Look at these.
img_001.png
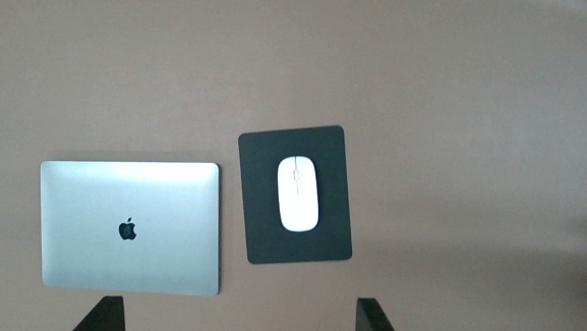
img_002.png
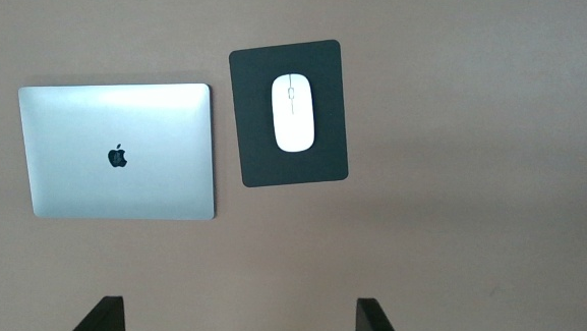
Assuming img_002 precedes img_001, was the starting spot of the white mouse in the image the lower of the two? No
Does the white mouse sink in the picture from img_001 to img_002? No
